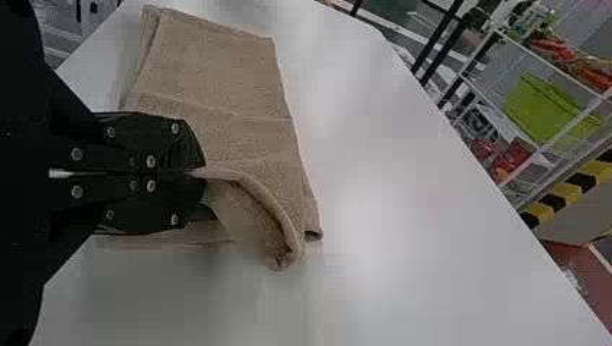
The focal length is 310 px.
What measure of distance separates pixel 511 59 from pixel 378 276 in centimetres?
222.2

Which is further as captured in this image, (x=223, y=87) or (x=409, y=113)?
(x=409, y=113)

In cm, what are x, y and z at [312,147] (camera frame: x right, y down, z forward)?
(0.2, -2.8, 37.3)

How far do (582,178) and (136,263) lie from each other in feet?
7.601

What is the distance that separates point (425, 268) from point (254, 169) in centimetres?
18.9

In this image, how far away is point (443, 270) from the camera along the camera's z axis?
311 mm

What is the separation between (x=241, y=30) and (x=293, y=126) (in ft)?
0.732

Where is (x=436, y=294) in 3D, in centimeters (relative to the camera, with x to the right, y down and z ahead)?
(11.5, 11.2, 28.4)

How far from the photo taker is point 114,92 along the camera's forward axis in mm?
301

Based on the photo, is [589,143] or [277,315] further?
[589,143]

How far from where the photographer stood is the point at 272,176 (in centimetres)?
28.1

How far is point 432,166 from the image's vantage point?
18.15 inches

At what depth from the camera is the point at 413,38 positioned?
5.622 m

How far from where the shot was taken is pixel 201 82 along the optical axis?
364mm

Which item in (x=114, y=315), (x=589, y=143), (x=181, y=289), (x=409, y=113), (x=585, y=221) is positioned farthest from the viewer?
(x=585, y=221)

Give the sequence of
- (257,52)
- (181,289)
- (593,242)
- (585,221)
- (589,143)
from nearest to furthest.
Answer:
(181,289) < (257,52) < (589,143) < (585,221) < (593,242)

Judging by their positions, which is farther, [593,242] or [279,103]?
[593,242]

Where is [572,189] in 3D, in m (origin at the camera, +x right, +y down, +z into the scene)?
(1.550, 0.106, 1.839)

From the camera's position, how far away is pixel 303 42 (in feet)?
2.042

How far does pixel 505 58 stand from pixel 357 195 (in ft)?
7.312

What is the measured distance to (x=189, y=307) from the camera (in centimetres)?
19.4

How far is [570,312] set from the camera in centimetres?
34.6

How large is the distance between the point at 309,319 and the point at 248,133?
0.631 ft
